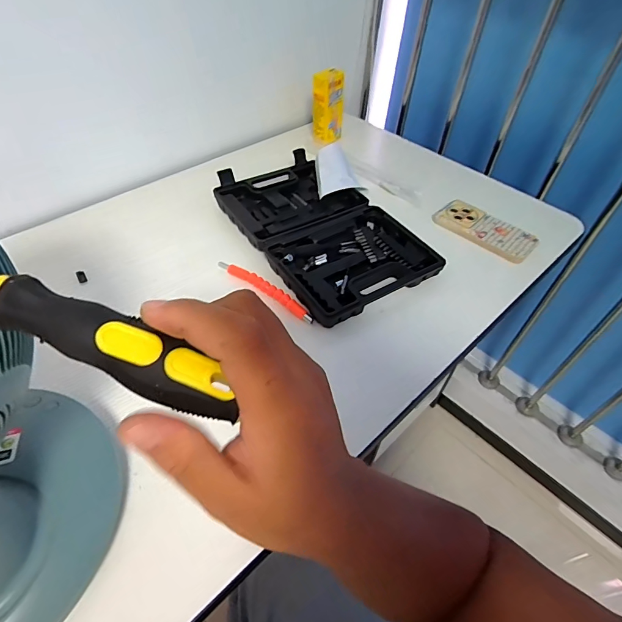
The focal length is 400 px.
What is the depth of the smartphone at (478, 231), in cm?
64.8
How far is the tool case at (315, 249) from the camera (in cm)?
62.1
